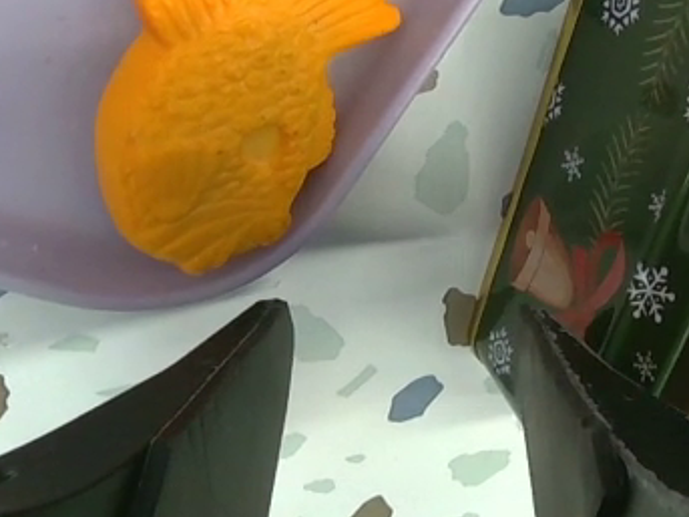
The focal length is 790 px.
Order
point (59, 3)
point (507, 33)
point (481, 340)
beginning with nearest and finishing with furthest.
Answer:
point (59, 3), point (507, 33), point (481, 340)

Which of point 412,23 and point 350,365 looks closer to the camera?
point 412,23

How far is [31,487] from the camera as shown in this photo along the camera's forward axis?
7.2 centimetres

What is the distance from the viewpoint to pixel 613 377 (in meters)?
0.10

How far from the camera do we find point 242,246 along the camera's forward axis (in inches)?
5.20

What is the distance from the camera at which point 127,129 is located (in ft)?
0.37

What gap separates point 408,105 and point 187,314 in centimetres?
6.1

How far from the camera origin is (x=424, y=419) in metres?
0.20

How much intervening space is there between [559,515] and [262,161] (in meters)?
0.07

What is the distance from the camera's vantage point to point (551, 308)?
15.2 cm

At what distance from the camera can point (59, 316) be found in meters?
0.15

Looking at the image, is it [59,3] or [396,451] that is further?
[396,451]

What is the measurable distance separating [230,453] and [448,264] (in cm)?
8.0

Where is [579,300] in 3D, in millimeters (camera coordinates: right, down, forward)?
(44, 8, 144)

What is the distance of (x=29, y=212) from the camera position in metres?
0.14

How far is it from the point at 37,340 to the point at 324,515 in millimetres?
93

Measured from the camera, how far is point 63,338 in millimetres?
155

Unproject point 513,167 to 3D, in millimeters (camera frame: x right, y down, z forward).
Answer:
(36, -19, 161)

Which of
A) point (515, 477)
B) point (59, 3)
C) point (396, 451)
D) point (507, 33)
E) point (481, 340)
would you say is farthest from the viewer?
point (515, 477)

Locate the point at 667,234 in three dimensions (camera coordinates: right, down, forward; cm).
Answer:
(5.3, -0.4, 12.3)

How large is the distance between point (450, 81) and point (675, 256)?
0.172 ft

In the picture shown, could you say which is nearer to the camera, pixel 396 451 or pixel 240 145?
pixel 240 145
